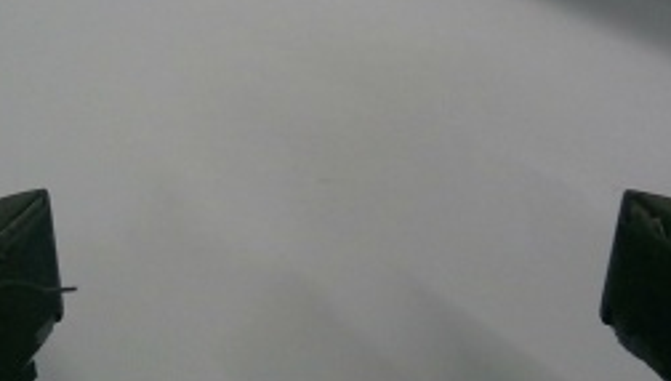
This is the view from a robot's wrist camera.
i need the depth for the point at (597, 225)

5.9 inches.

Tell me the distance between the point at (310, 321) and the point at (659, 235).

Best guess: 3.1 inches.

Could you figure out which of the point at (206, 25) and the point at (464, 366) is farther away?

The point at (206, 25).

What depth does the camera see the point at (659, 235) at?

It's roughly 3.2 inches from the lens.

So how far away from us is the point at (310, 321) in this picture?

It's 5.4 inches away.

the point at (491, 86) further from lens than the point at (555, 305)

yep

